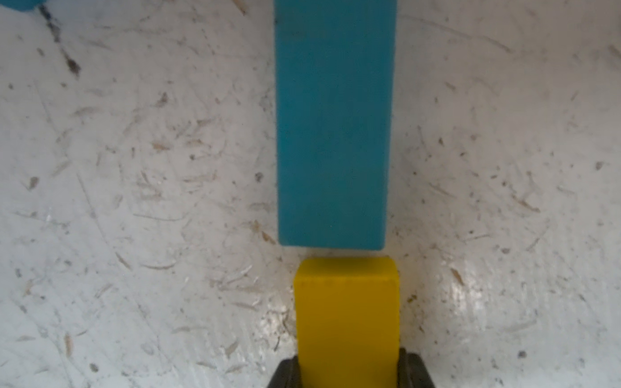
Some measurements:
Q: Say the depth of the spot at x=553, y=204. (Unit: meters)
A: That's 0.081 m.
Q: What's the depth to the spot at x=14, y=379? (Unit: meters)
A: It's about 0.118 m away.
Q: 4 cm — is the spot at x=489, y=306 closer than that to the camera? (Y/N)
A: N
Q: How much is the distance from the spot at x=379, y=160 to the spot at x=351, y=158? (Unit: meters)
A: Close to 0.007 m.
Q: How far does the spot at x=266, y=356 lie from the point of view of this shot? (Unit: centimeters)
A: 10.3 cm from the camera.
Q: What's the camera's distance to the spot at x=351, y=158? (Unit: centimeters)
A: It's about 7.6 cm away.
